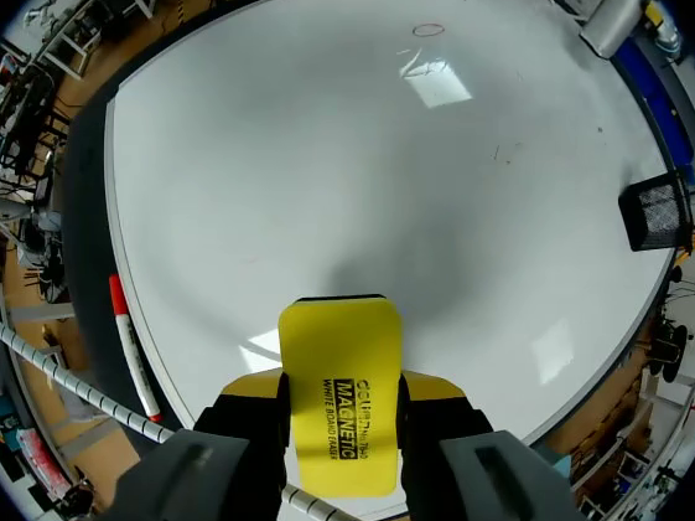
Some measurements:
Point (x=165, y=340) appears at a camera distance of 171 mm.
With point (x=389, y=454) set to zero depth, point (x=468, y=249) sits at 86 mm.
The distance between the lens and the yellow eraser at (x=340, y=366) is 94 mm.
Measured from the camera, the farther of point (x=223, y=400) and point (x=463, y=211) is point (x=463, y=211).
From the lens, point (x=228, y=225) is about 177 mm away.
